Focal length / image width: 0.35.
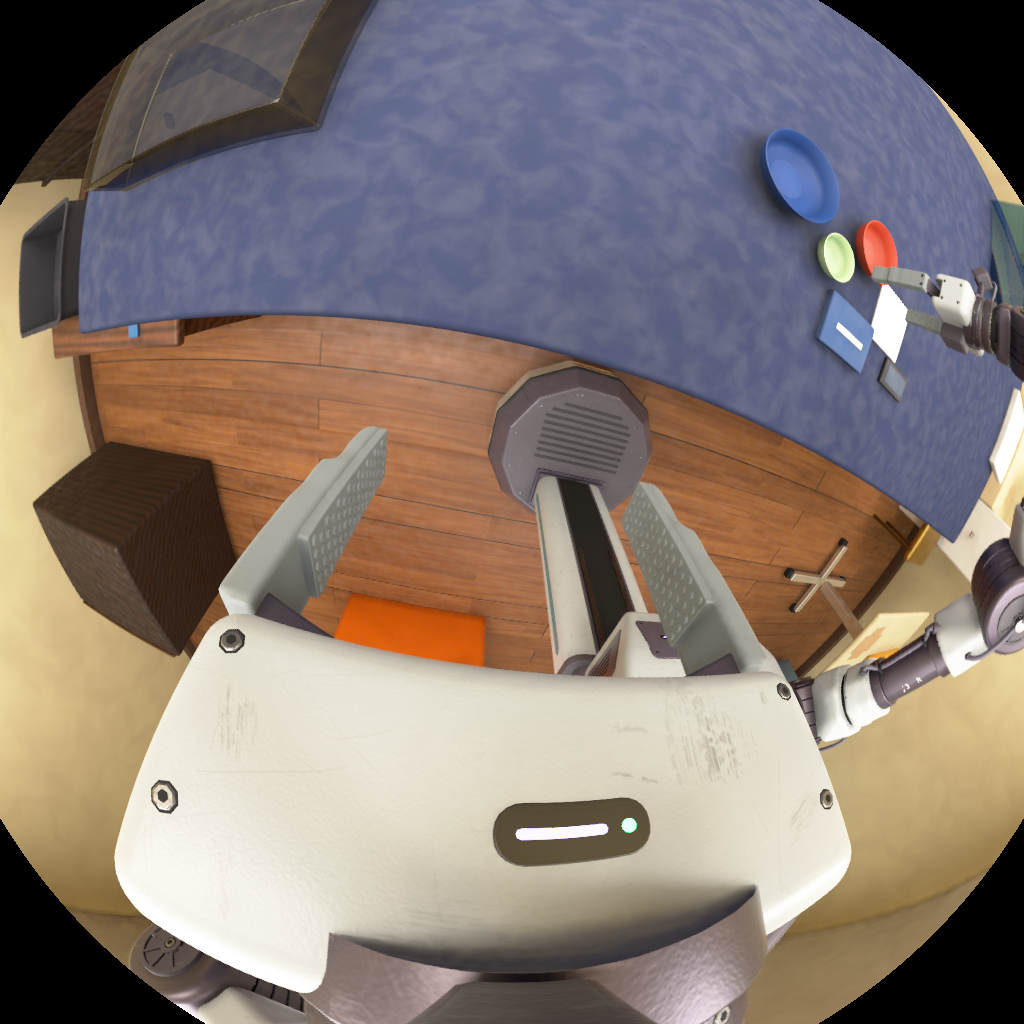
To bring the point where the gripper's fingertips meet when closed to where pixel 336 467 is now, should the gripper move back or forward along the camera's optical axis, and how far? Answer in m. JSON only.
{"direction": "back", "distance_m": 0.045}

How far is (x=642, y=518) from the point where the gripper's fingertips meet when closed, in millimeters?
55

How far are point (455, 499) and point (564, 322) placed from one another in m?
1.09

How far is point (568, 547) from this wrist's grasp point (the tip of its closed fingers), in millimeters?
685

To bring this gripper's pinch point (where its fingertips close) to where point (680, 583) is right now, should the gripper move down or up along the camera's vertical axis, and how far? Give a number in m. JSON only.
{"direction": "down", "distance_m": 0.037}

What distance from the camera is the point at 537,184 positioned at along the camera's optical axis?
1.036 feet

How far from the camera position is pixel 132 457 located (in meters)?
1.11

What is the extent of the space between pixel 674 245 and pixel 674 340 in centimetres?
13.9

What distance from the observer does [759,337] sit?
0.42 metres

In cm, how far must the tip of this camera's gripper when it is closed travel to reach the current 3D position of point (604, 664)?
35.6

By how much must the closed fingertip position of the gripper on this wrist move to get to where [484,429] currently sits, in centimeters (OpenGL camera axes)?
(-10.1, 28.8, -114.3)

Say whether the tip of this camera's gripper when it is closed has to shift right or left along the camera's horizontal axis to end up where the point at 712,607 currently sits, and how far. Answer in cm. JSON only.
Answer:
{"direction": "right", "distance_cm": 5.7}

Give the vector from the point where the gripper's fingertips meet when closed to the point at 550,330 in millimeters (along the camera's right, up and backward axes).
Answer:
(50, 225, -284)

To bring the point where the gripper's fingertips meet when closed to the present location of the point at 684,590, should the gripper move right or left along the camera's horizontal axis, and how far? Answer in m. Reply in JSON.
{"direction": "right", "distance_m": 0.053}

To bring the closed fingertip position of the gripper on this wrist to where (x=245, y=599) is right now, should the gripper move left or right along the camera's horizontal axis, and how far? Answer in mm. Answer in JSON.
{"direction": "left", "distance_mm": 52}

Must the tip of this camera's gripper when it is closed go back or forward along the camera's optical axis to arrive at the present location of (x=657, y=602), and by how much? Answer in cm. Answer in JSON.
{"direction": "back", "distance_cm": 3.1}

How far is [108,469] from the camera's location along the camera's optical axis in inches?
38.63

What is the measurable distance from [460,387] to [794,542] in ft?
6.50

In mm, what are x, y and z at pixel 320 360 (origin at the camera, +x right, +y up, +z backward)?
(-701, 554, -1108)

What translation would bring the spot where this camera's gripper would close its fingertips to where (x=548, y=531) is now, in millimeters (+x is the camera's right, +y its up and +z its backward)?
(90, -62, -738)
